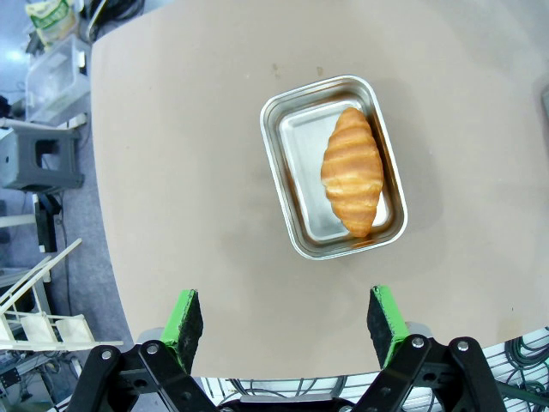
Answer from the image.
Input: How long is the open steel container physically?
Output: 191 millimetres
Input: Do you know how wide the open steel container is?
Output: 128 millimetres
Input: How far is it from the open steel container at (x=283, y=184) over to the croissant at (x=352, y=168)?
Output: 77 millimetres
